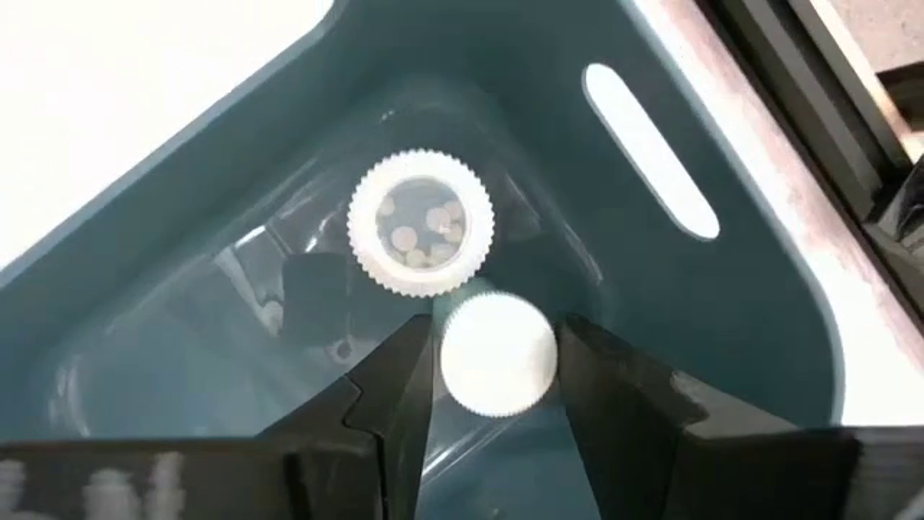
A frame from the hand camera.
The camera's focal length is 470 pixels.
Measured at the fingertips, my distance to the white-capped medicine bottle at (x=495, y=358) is 2 cm.
